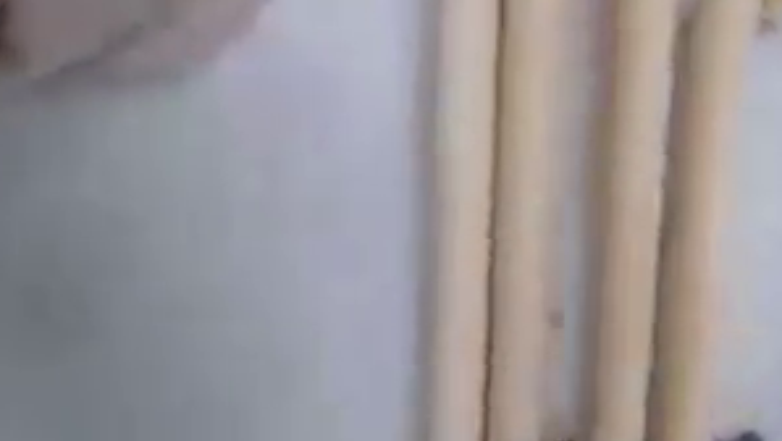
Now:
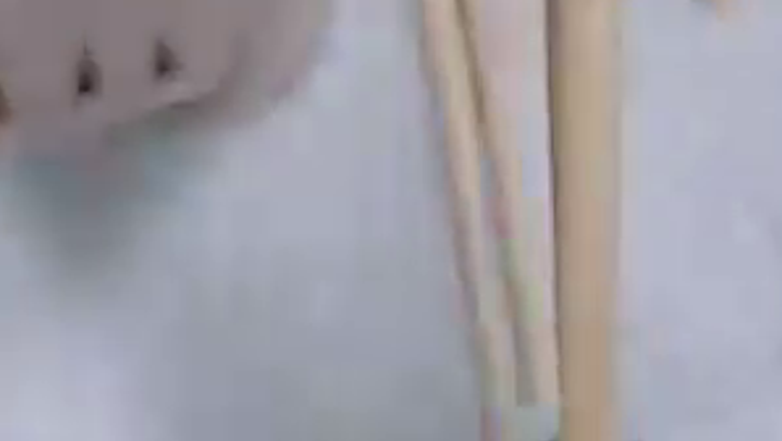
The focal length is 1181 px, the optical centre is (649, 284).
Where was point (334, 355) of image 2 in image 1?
out of view
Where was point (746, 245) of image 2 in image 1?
out of view
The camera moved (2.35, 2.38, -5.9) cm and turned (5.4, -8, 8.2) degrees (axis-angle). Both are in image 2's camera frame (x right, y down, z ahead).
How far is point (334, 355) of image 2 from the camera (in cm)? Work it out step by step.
In image 1: out of view, so can't triangulate
Estimated depth ≈ 19.2 cm
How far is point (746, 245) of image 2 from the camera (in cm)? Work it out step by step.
In image 1: out of view, so can't triangulate
Estimated depth ≈ 17.7 cm
